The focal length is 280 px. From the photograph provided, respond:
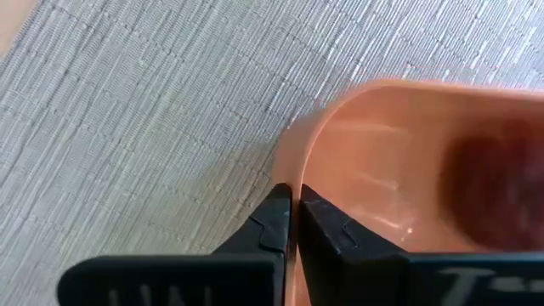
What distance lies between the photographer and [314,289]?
78mm

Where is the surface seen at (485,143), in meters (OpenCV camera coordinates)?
(0.137, -0.006, 0.173)

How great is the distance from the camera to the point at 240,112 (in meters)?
0.162

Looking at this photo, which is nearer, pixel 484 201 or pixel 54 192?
pixel 54 192

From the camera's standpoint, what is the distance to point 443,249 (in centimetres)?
18.4

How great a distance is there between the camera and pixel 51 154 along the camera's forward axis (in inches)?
5.59

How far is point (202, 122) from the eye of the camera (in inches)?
6.22

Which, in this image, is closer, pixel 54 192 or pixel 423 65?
pixel 54 192

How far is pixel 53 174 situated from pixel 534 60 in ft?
1.104

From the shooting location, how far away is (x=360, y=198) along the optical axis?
171mm

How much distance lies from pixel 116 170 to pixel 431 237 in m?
0.200

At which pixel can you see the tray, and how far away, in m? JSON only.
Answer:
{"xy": [399, 179], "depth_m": 0.176}

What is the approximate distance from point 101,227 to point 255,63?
0.416 feet

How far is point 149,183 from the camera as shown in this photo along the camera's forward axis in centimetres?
15.5

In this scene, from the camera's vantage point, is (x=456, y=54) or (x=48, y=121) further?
(x=456, y=54)

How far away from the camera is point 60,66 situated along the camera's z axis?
13.8 centimetres

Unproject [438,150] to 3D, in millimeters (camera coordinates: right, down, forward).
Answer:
(108, -1, 176)

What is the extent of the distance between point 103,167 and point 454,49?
239 mm
